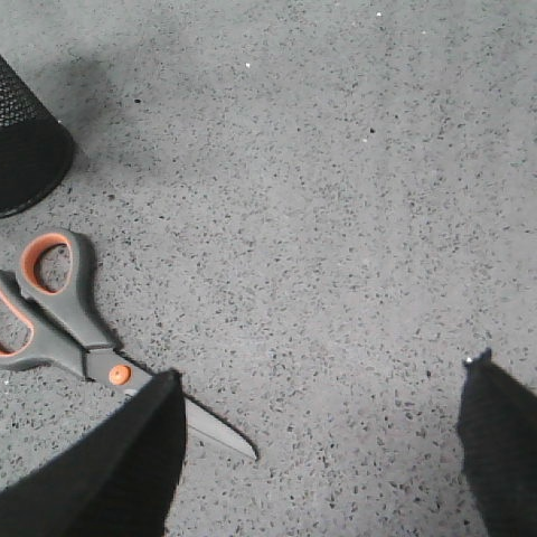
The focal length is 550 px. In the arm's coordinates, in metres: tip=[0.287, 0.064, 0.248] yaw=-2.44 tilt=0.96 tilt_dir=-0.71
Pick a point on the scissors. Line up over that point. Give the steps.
Scissors: pixel (66, 331)
Going straight down, the gripper lands at: (402, 504)
Error right in the image ≈ -0.166 m
Error up in the image ≈ 0.093 m
Image right, in the arm's axes = (cos(yaw), sin(yaw)) = (cos(-2.44), sin(-2.44)) = (-0.764, -0.645)
Image up, in the arm's axes = (-sin(yaw), cos(yaw)) = (0.645, -0.764)
Move = error right · image right + error up · image up = -0.166 · (-0.764, -0.645) + 0.093 · (0.645, -0.764) = (0.187, 0.036) m
New position = tip + move = (0.287, 0.064) + (0.187, 0.036) = (0.474, 0.100) m
Distance to move = √(0.187² + 0.036²) = 0.190 m
Lined up before moving (within 0.02 m)? 0.190 ≥ 0.02, so no
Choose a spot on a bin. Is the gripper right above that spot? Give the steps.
Bin: pixel (3, 141)
Going straight down, the gripper lands at: (402, 504)
Error right in the image ≈ -0.207 m
Error up in the image ≈ 0.203 m
Image right, in the arm's axes = (cos(yaw), sin(yaw)) = (cos(-2.44), sin(-2.44)) = (-0.764, -0.645)
Image up, in the arm's axes = (-sin(yaw), cos(yaw)) = (0.645, -0.764)
Move = error right · image right + error up · image up = -0.207 · (-0.764, -0.645) + 0.203 · (0.645, -0.764) = (0.289, -0.022) m
New position = tip + move = (0.287, 0.064) + (0.289, -0.022) = (0.576, 0.042) m
Distance to move = √(0.289² + (-0.022)²) = 0.290 m
Lined up (within 0.02 m)? 0.290 ≥ 0.02, so no
